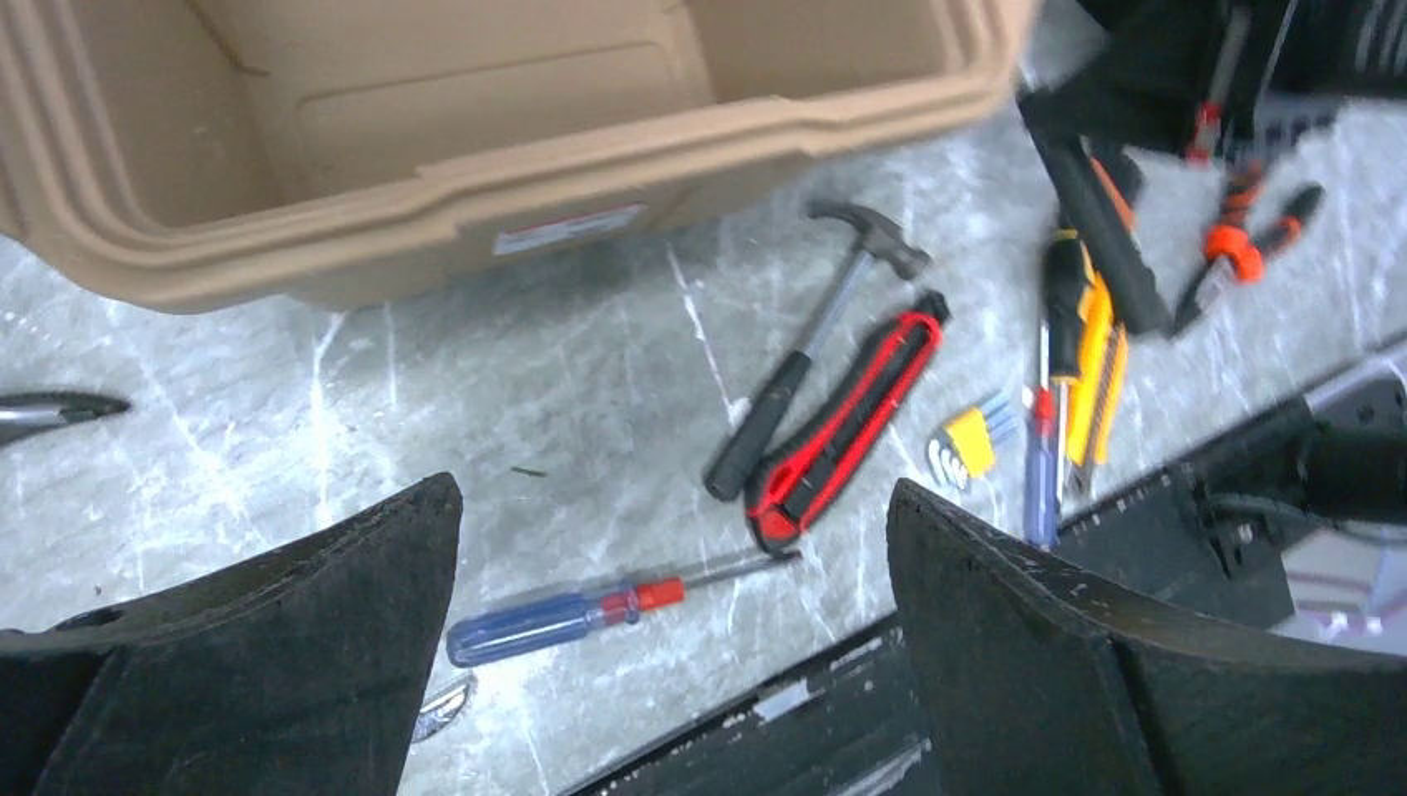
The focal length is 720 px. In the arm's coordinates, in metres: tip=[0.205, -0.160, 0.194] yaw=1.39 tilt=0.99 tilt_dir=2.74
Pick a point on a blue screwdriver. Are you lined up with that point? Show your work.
Blue screwdriver: pixel (515, 630)
Going straight down, the gripper lands at: (556, 465)
Gap right in the picture ≈ -0.017 m
Gap up in the picture ≈ -0.071 m
Picture right, in the arm's axes = (cos(yaw), sin(yaw)) = (cos(1.39), sin(1.39)) = (0.180, 0.984)
Picture up, in the arm's axes = (-sin(yaw), cos(yaw)) = (-0.984, 0.180)
Move = gap right · picture right + gap up · picture up = -0.017 · (0.180, 0.984) + (-0.071) · (-0.984, 0.180) = (0.067, -0.030) m
Target = tip + move = (0.205, -0.160) + (0.067, -0.030) = (0.272, -0.190) m
Length of the move = √(0.067² + (-0.030)²) = 0.073 m
Lined up (within 0.02 m)? 0.073 ≥ 0.02, so no
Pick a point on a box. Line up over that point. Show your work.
Box: pixel (319, 150)
Going straight down, the gripper lands at: (556, 465)
Gap right in the picture ≈ -0.102 m
Gap up in the picture ≈ 0.131 m
Picture right, in the arm's axes = (cos(yaw), sin(yaw)) = (cos(1.39), sin(1.39)) = (0.180, 0.984)
Picture up, in the arm's axes = (-sin(yaw), cos(yaw)) = (-0.984, 0.180)
Move = gap right · picture right + gap up · picture up = -0.102 · (0.180, 0.984) + 0.131 · (-0.984, 0.180) = (-0.147, -0.077) m
Target = tip + move = (0.205, -0.160) + (-0.147, -0.077) = (0.058, -0.237) m
Length of the move = √((-0.147)² + (-0.077)²) = 0.166 m
Lined up already (within 0.02 m)? 0.166 ≥ 0.02, so no
